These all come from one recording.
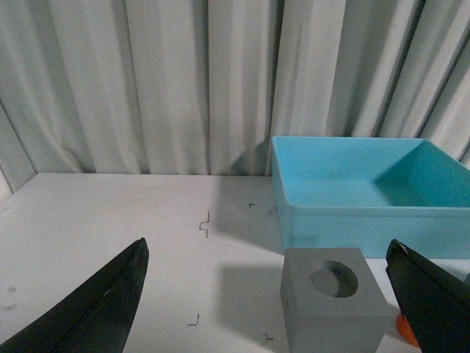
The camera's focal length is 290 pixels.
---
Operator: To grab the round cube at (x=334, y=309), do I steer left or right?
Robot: From the hand's current position, the round cube at (x=334, y=309) is to the right.
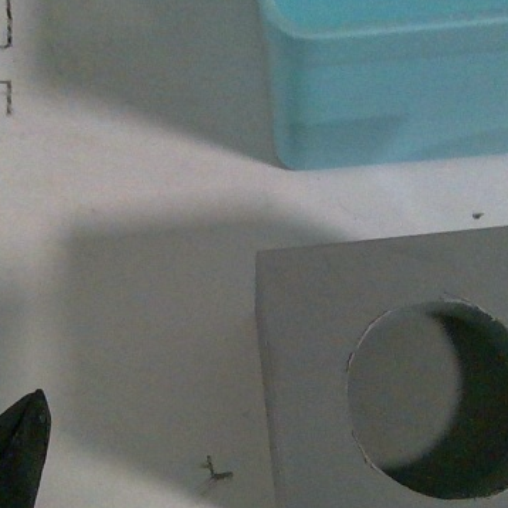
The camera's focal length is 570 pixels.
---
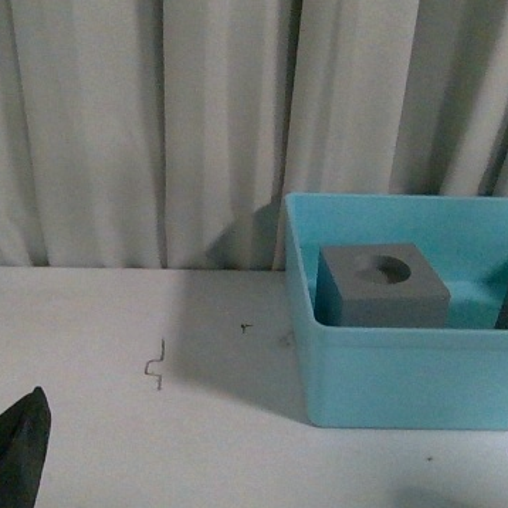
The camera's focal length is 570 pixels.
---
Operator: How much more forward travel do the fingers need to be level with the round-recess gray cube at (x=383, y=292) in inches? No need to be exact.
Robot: The approach-axis offset between the TCP and the round-recess gray cube at (x=383, y=292) is 12 inches.
